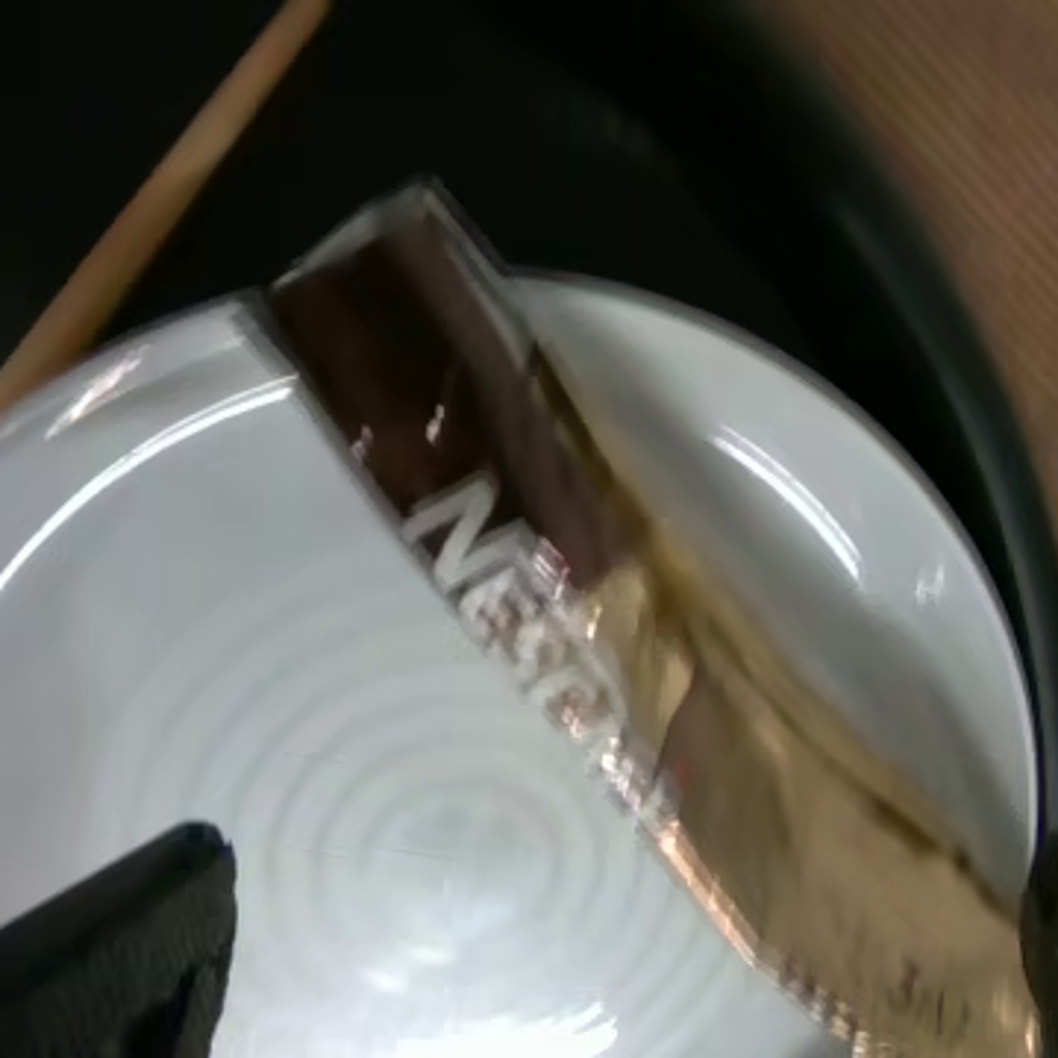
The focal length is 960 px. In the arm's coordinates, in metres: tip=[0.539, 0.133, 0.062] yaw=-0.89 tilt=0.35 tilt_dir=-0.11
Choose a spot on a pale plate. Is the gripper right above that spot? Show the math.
Pale plate: at (124, 645)
Spot straight below the gripper: (527, 677)
Offset right in the image ~ -0.059 m
Offset up in the image ~ 0.009 m
Image right, in the arm's axes = (cos(yaw), sin(yaw)) = (cos(-0.89), sin(-0.89)) = (0.629, -0.777)
Image up, in the arm's axes = (-sin(yaw), cos(yaw)) = (0.777, 0.629)
Move = offset right * image right + offset up * image up = -0.059 * (0.629, -0.777) + 0.009 * (0.777, 0.629) = (-0.030, 0.052) m
New position = tip + move = (0.539, 0.133) + (-0.030, 0.052) = (0.509, 0.185) m
Distance to move = sqrt((-0.030)**2 + 0.052**2) = 0.060 m
Lined up (within 0.02 m)? 0.060 >= 0.02, so no
